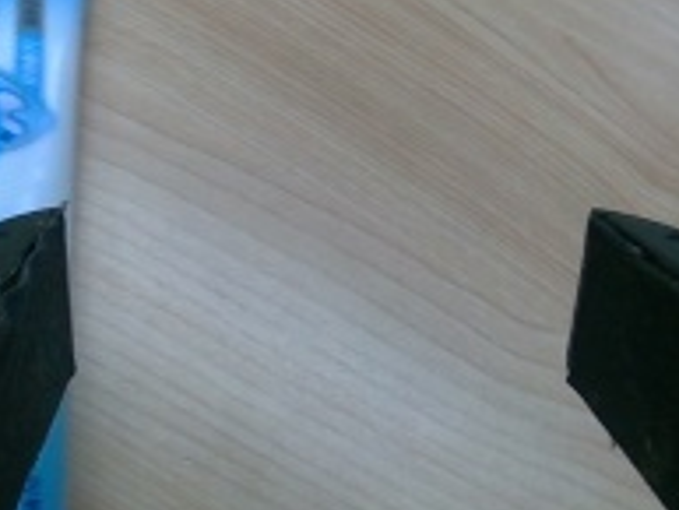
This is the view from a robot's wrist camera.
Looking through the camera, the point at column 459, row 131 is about 24 centimetres away.
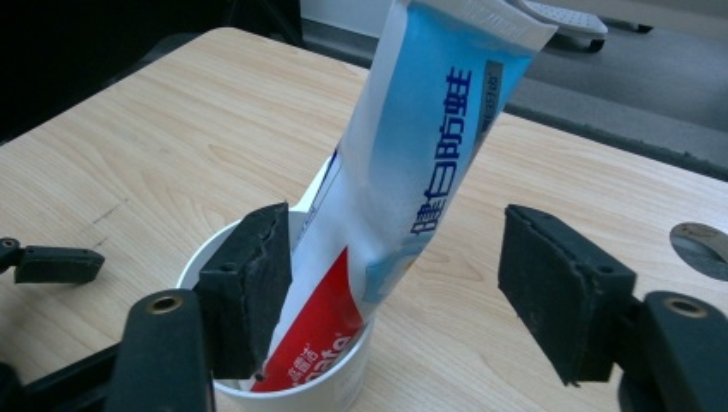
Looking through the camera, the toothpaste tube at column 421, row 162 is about 7 centimetres away.
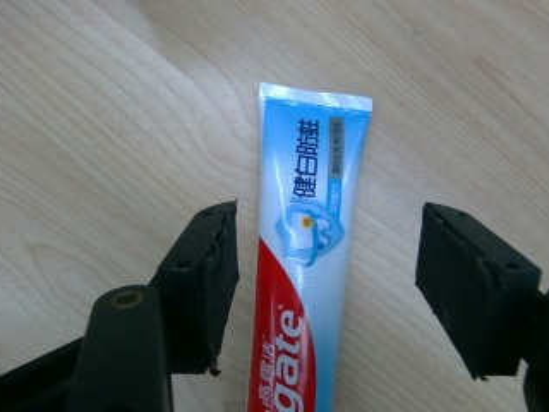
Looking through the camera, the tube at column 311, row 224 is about 17 centimetres away.
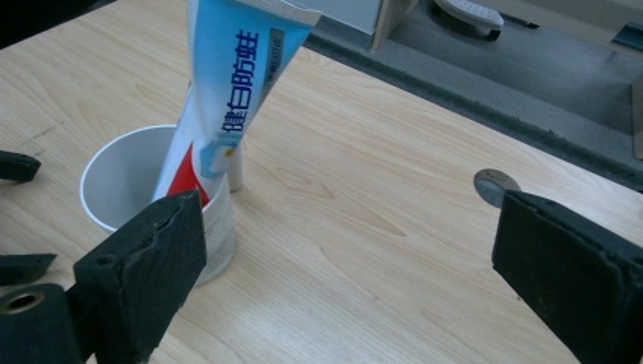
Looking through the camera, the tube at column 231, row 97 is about 14 centimetres away.
